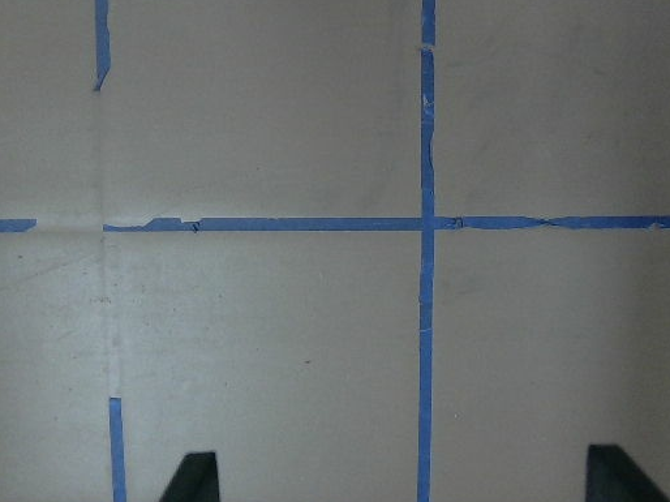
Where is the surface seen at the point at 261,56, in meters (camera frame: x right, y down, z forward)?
(-0.055, -0.145, 0.454)

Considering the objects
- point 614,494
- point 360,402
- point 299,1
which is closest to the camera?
point 614,494

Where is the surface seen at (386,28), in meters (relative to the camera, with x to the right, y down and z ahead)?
(0.038, -0.166, 0.449)

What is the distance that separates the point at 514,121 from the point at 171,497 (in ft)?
1.314

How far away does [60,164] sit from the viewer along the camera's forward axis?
466mm

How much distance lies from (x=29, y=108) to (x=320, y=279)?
0.834 feet

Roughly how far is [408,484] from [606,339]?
196 millimetres

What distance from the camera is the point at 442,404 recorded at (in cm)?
48.3

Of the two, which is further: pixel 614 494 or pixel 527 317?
pixel 527 317

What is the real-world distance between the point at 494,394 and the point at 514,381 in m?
0.019

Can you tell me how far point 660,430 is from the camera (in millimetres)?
483

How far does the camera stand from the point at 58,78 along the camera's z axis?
45.9cm

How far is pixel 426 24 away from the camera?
44.8cm

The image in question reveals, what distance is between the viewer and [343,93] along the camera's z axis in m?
0.456

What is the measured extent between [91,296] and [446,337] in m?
0.279

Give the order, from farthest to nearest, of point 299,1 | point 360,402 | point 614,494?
point 360,402 > point 299,1 > point 614,494

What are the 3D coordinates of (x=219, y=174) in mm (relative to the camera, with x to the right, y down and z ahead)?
(-88, -59, 465)

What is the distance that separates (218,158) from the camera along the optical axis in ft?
1.520

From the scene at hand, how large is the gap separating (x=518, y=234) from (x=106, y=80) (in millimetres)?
334

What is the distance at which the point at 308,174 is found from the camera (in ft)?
1.520

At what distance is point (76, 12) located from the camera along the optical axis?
453mm

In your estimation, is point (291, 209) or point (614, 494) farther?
point (291, 209)
